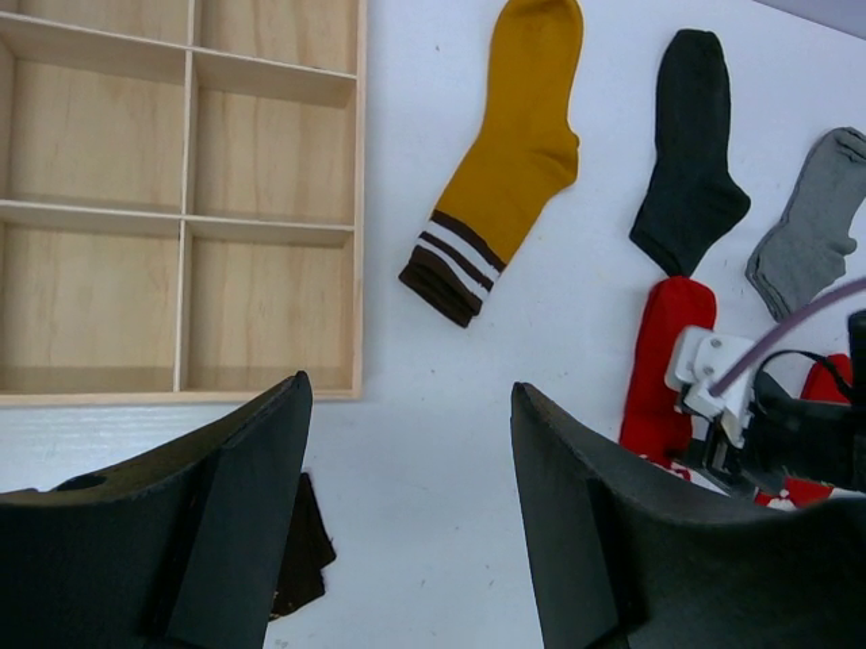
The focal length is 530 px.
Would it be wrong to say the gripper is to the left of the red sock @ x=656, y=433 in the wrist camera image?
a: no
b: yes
a
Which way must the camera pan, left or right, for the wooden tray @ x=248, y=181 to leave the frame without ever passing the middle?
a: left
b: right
b
